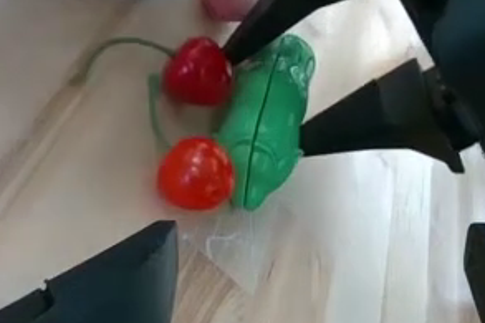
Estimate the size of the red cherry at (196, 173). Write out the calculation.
True size ≈ 2.5 cm
Edge pixels: (158, 173), (234, 173)
Apparent size = 234 - 158 = 76 px
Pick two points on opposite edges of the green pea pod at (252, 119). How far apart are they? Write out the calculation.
True size ≈ 3.0 cm
Edge pixels: (225, 116), (300, 126)
Apparent size = sqrt((300 - 225)^2 + (126 - 116)^2) = 76 px
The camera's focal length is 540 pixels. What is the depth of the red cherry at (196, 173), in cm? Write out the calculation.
Depth = focal length * true size / apparent size = 540 * 2.5 / 76 = 17.8 cm
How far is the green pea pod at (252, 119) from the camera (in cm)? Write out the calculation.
Depth = focal length * true size / apparent size = 540 * 3.0 / 76 = 21.3 cm
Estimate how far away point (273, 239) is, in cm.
22.6
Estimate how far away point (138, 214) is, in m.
0.18
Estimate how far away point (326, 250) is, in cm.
25.4
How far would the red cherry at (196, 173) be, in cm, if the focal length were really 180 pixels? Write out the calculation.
Depth = focal length * true size / apparent size = 180 * 2.5 / 76 = 5.9 cm
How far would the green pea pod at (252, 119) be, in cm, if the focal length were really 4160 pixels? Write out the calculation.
Depth = focal length * true size / apparent size = 4160 * 3.0 / 76 = 164.2 cm
